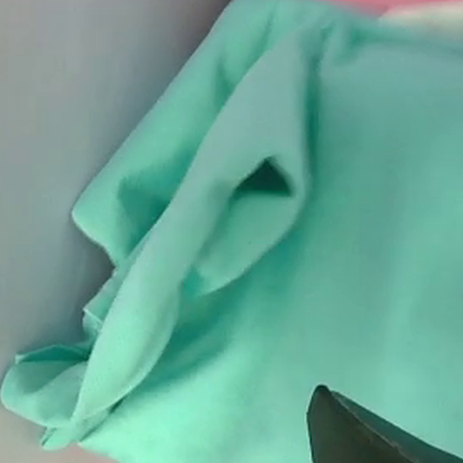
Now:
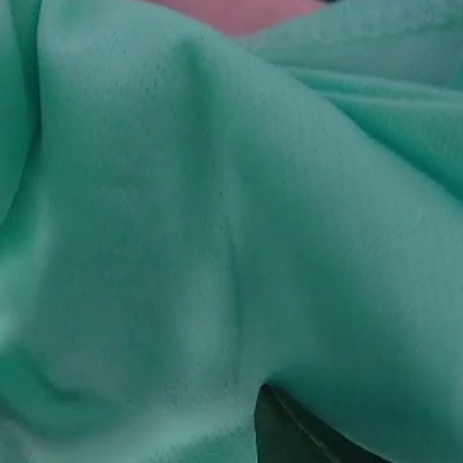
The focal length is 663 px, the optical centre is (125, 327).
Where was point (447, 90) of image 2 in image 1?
out of view
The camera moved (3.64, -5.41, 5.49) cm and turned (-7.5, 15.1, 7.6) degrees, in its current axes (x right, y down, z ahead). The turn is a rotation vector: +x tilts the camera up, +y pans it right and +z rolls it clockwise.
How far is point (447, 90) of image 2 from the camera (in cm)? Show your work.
Match in image 1: out of view, so can't triangulate
Estimated depth ~ 11.0 cm
